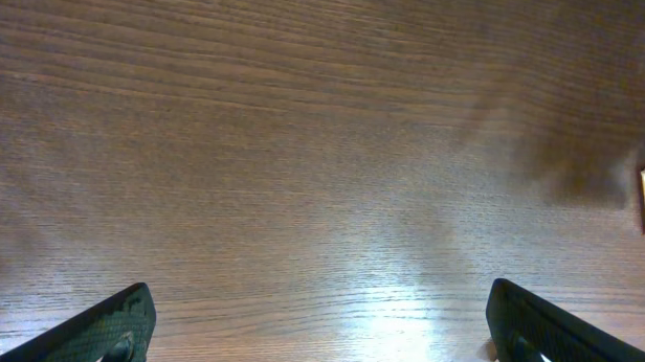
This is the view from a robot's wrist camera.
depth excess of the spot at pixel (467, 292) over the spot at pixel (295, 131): 7 cm
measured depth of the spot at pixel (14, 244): 20 cm
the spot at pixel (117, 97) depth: 19 cm
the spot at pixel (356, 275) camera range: 26 cm
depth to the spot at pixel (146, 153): 20 cm
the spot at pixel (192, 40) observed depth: 18 cm
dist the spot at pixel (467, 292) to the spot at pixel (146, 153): 26 cm
